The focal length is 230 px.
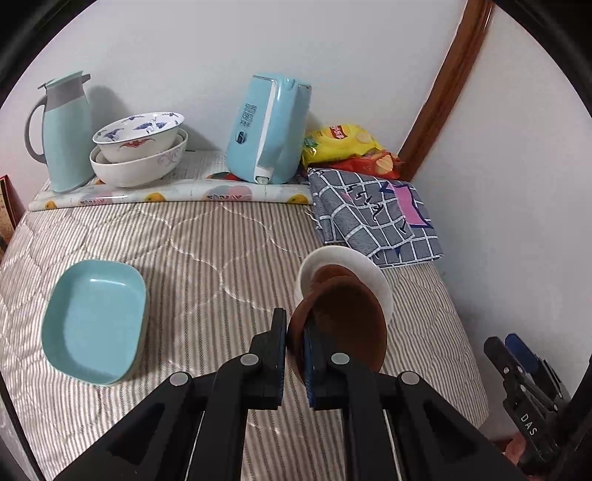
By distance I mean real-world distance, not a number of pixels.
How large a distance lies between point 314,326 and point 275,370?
3.0 cm

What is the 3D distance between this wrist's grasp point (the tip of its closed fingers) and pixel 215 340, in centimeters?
14.5

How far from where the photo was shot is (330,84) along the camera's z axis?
15.96 inches

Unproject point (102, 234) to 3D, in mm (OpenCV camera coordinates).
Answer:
(-294, -35, 260)

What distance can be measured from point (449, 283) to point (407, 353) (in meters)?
0.336

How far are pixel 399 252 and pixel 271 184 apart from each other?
0.873ft

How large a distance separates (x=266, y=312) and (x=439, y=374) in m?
0.289

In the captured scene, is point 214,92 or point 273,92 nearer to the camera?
point 273,92

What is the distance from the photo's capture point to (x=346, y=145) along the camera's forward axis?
1.424 feet

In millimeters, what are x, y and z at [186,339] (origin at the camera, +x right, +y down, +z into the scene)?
(-118, 92, 223)

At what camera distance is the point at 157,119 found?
1.150 ft

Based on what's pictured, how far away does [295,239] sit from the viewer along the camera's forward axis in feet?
1.171

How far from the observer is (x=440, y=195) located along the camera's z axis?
1.687ft

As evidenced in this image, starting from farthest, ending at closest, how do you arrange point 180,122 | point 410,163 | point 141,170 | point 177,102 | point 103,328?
point 410,163
point 177,102
point 180,122
point 141,170
point 103,328

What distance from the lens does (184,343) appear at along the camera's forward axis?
218mm

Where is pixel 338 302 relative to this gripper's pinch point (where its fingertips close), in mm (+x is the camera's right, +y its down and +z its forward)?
(28, -7, 2)

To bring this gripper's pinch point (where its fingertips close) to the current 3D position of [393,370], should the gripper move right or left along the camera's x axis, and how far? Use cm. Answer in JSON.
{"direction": "right", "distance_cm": 13.8}

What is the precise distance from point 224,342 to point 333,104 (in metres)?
0.538

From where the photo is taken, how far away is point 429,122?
471 millimetres

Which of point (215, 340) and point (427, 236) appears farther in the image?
point (427, 236)

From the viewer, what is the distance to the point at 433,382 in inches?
10.18

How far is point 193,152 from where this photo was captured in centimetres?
44.2

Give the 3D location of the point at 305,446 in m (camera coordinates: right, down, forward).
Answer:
(0.014, 0.203, 0.181)

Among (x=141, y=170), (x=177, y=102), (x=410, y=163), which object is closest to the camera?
(x=141, y=170)

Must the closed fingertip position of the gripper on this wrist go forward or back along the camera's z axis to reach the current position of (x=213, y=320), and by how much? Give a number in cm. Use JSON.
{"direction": "forward", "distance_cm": 11.5}

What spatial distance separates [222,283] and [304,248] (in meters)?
0.138
